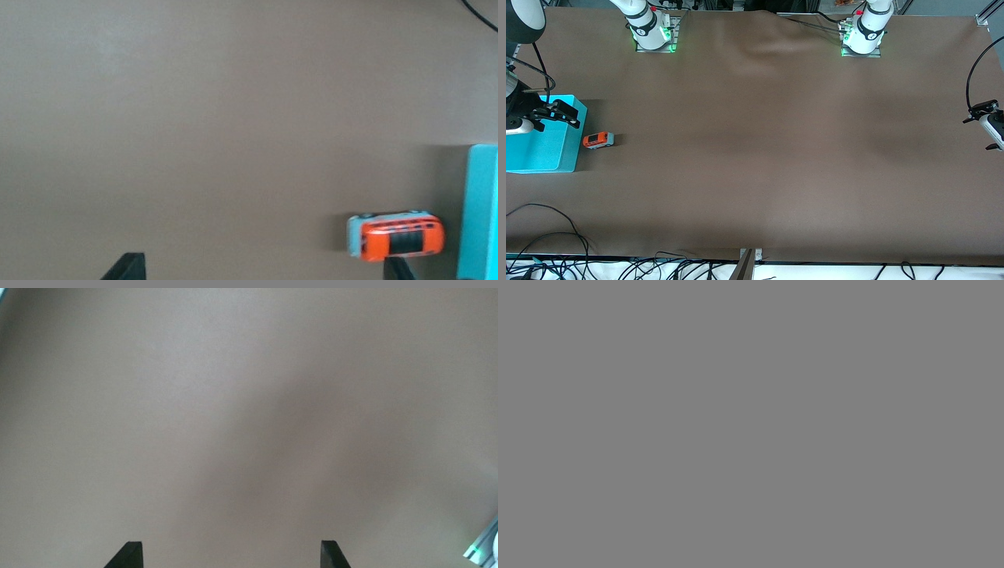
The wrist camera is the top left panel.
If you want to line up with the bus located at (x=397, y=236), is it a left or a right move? Right.
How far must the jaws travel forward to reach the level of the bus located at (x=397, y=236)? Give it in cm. Around 32.1 centimeters forward.
